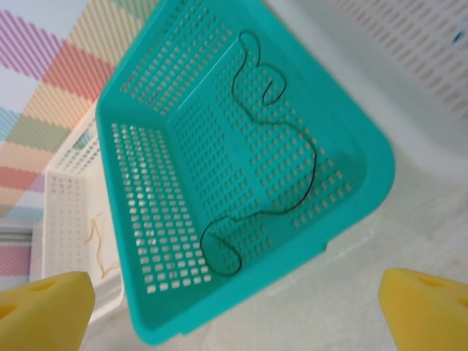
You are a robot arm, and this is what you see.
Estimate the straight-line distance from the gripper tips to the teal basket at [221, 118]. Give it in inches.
12.5
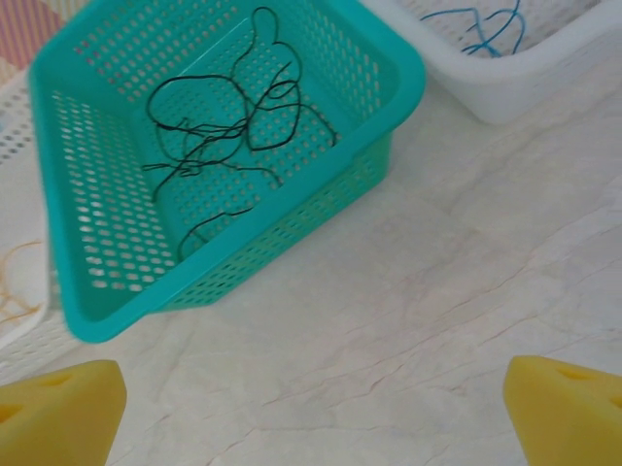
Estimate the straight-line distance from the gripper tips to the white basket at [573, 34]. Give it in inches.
7.5
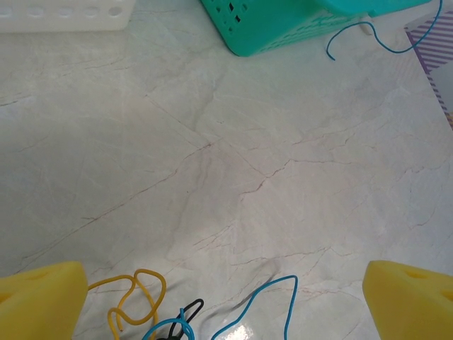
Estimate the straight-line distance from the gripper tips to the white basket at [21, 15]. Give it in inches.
6.8
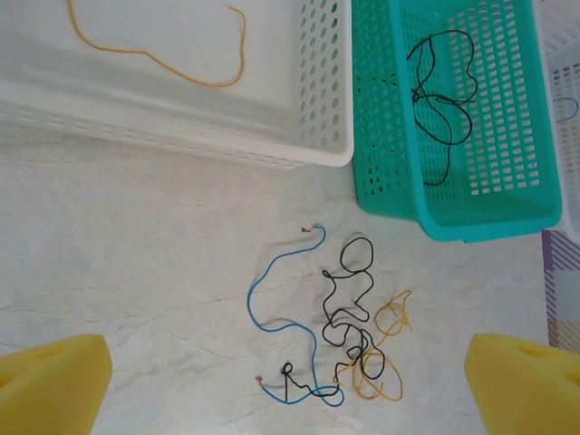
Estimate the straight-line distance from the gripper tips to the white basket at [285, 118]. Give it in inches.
11.3
